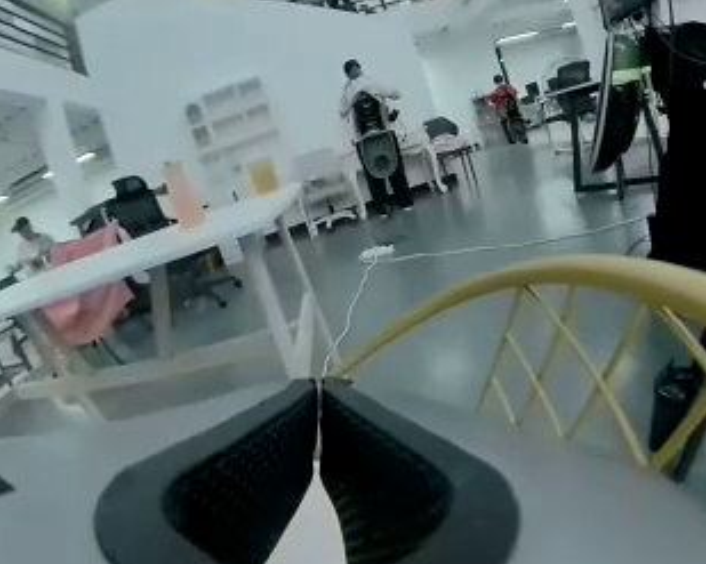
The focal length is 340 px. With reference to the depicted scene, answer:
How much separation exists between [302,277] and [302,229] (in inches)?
118.16

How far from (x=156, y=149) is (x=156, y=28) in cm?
139.4

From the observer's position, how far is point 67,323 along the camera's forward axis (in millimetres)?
1619

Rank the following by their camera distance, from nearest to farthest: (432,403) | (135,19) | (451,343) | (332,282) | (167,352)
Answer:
(167,352) → (432,403) → (451,343) → (332,282) → (135,19)

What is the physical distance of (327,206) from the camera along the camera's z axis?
362.4cm

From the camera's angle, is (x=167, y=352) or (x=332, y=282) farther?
(x=332, y=282)

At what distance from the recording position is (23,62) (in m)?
1.836

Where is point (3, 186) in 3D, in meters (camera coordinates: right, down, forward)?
(-5.804, -1.272, 3.917)

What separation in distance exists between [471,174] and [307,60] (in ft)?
7.780

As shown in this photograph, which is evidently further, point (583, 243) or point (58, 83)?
point (58, 83)

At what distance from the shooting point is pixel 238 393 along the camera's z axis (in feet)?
4.462

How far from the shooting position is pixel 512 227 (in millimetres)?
2111

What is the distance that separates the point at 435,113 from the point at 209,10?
115.26 inches

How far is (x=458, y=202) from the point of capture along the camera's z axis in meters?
3.087

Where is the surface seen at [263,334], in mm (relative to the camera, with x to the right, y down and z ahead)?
(-207, 128, 804)

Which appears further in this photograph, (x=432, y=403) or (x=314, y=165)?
(x=314, y=165)

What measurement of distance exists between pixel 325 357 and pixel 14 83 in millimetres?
3347

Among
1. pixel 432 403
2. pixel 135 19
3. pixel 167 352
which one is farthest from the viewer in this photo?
pixel 135 19

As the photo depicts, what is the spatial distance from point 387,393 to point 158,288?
0.765 m

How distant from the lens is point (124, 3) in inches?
99.31

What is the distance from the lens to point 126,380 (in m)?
0.805

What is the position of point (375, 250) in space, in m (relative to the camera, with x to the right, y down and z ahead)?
(0.165, -0.225, 2.460)

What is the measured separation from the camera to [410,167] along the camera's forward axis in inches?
148.01
